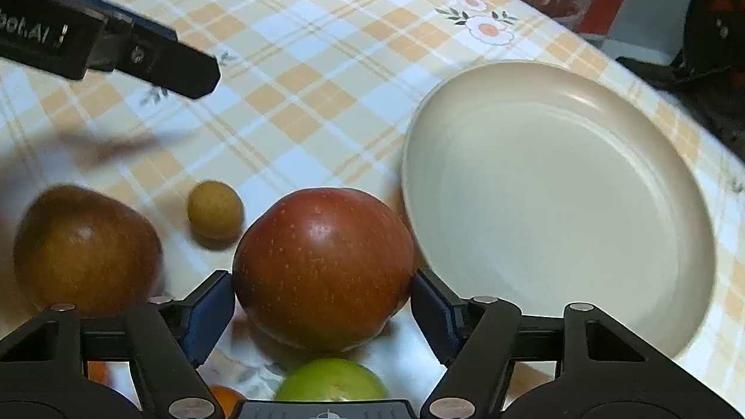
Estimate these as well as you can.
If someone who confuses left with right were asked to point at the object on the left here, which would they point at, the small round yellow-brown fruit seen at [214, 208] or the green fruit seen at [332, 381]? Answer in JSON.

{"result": "the green fruit"}

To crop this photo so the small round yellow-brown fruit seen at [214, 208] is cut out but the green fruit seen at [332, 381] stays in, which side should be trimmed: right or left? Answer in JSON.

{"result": "left"}

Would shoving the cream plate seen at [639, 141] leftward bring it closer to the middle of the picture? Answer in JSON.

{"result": "yes"}

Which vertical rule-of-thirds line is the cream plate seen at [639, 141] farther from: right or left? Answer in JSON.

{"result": "left"}

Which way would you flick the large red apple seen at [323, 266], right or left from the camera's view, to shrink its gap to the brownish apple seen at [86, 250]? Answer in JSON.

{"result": "left"}

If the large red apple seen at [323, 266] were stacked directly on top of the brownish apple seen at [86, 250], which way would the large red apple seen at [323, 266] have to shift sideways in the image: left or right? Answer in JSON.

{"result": "left"}

